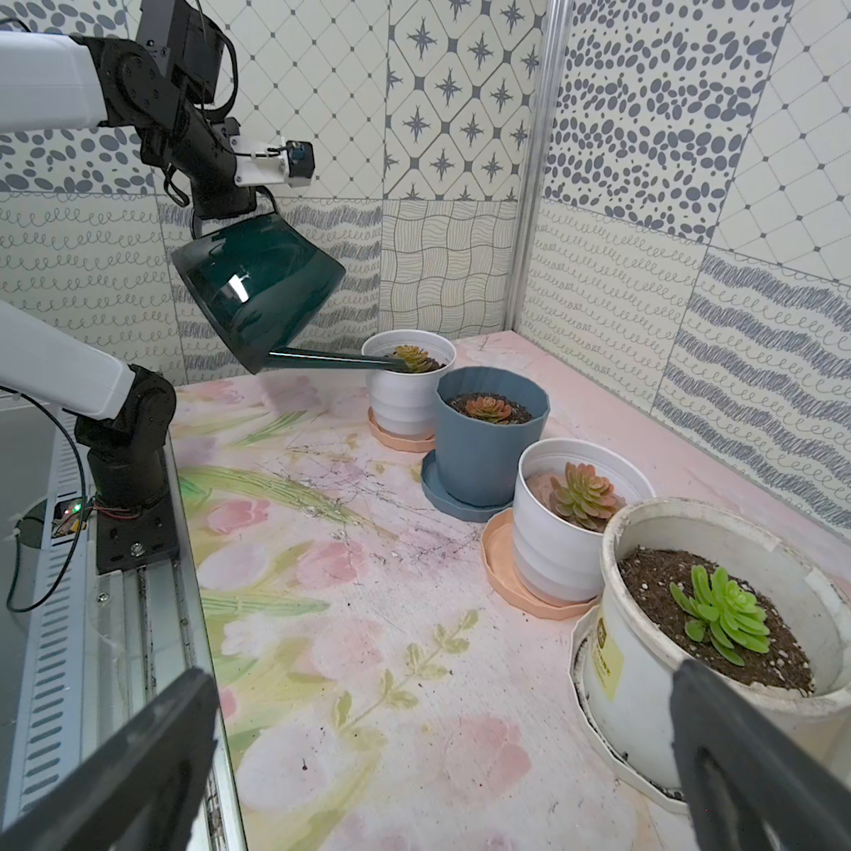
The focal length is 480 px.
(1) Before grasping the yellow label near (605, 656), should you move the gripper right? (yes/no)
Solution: Yes.
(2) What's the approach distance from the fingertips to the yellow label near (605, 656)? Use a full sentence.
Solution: The remaining forward travel before the fingers are even with the yellow label near (605, 656) is 185 millimeters.
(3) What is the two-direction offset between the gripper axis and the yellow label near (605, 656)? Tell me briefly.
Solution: It's 125 millimeters right and 224 millimeters down.
